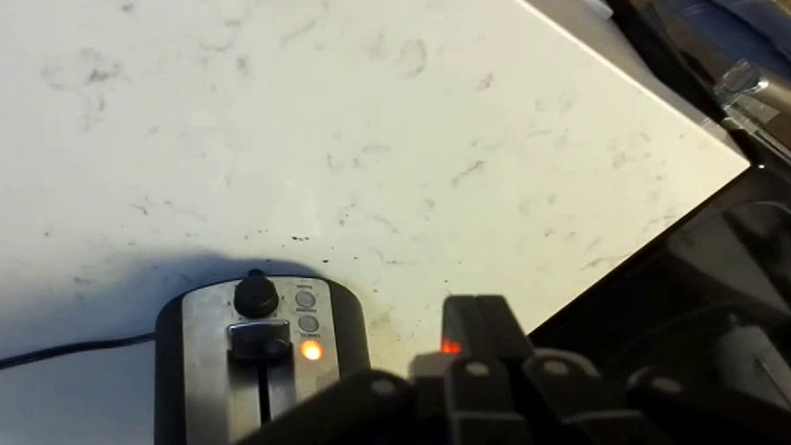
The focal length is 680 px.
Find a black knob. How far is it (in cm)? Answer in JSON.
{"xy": [256, 297], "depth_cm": 43.0}
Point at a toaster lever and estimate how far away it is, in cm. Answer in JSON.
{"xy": [260, 343], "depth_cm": 42.8}
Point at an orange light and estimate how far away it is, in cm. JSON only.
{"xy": [311, 350], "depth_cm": 42.8}
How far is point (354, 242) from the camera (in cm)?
47.3
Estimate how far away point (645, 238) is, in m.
0.522
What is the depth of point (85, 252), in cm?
44.1
